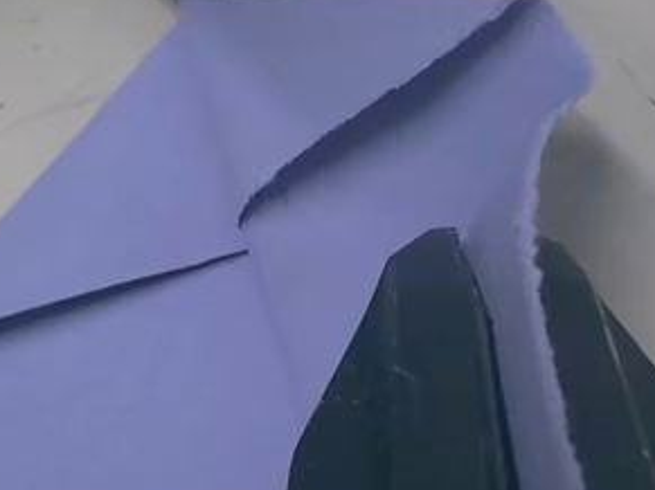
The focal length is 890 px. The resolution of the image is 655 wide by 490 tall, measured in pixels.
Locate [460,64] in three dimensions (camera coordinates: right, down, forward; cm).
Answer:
(1.8, -2.4, 11.5)

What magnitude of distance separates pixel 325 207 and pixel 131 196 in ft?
0.09

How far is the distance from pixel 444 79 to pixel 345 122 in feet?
0.05

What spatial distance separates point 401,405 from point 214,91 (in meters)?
0.07

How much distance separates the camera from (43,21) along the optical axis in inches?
6.12

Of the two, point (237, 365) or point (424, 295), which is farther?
point (237, 365)

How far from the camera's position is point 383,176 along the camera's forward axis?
0.11 metres

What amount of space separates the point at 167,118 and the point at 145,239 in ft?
0.06

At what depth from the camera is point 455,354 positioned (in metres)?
0.07

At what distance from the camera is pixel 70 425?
109 mm

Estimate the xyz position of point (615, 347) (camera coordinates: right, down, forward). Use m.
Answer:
(0.023, 0.008, 0.070)

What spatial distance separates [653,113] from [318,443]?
7.6 centimetres

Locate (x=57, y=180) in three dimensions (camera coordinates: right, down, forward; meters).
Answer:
(-0.038, -0.009, 0.126)

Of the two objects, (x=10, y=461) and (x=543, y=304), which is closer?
(x=543, y=304)

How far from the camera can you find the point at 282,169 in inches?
4.62

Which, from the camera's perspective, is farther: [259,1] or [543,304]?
[259,1]

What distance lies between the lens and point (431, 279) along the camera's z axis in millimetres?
79

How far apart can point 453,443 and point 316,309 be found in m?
0.05

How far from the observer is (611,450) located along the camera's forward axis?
0.207ft

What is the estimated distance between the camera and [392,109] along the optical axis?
0.12m

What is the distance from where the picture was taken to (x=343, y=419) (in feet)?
0.23
